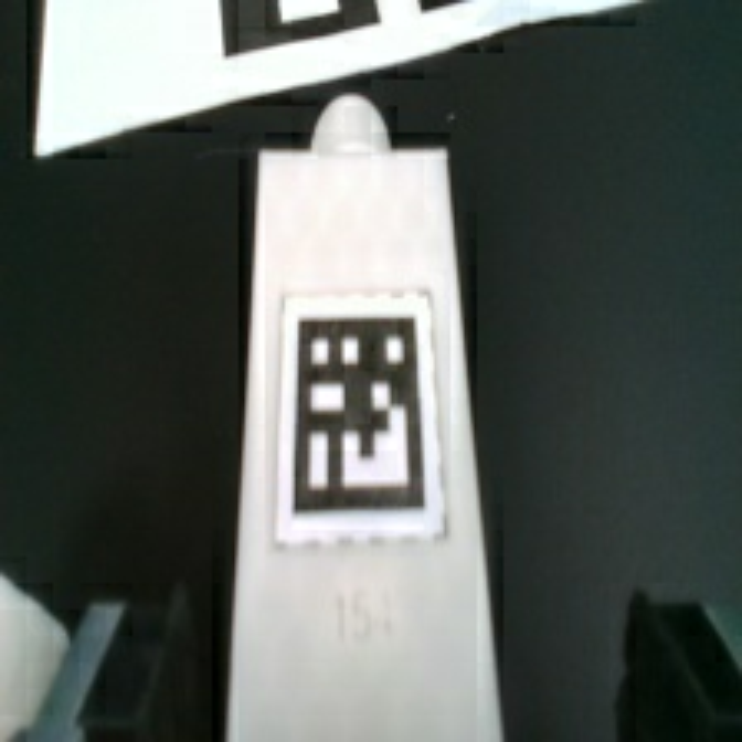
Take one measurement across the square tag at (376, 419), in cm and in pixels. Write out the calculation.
True span ~ 2.4 cm
Opposite edges: (279, 419), (435, 419)
Span in pixels = 435 - 279 = 156 px
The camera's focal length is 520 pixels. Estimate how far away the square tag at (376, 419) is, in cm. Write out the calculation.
Depth = focal length * true span / span in pixels = 520 * 2.4 / 156 = 8.0 cm
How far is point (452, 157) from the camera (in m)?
0.147
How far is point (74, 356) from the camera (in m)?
0.123
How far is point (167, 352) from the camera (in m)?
0.124
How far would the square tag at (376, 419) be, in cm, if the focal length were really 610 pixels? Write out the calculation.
Depth = focal length * true span / span in pixels = 610 * 2.4 / 156 = 9.4 cm
